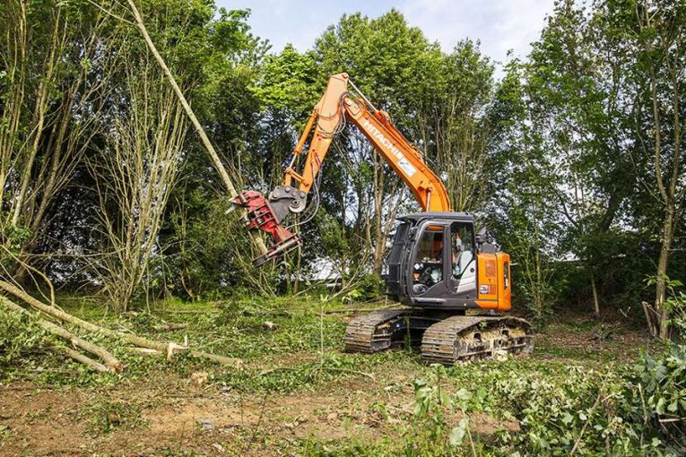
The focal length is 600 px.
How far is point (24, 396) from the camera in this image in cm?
547

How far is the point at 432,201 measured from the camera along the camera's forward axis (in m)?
10.1

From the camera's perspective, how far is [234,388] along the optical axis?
6.16 meters

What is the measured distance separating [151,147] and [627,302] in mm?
11229

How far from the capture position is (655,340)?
10.2 metres

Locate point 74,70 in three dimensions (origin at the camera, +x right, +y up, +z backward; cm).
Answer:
(-555, 328, -1248)

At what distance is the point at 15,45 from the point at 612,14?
1125cm

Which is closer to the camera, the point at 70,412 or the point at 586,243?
the point at 70,412

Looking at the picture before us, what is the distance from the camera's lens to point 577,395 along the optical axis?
3830 millimetres

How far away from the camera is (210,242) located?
1548 centimetres

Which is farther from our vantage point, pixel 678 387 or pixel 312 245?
pixel 312 245

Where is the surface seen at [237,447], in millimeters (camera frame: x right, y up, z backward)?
(-740, -1533, -4211)

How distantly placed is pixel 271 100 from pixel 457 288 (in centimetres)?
1041

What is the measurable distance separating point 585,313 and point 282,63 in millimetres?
10973

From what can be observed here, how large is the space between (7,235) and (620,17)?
12043 mm

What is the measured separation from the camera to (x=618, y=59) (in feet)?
49.1

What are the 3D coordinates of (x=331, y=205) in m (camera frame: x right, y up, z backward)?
(-0.36, 0.71, -18.70)

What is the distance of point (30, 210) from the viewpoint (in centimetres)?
1222

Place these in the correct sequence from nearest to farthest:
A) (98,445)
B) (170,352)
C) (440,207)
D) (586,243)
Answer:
(98,445)
(170,352)
(440,207)
(586,243)

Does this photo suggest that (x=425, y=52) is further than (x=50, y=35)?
Yes

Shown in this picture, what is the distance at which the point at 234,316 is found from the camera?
1077cm

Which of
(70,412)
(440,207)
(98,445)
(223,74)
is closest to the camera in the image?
(98,445)

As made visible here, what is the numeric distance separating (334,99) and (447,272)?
355 centimetres
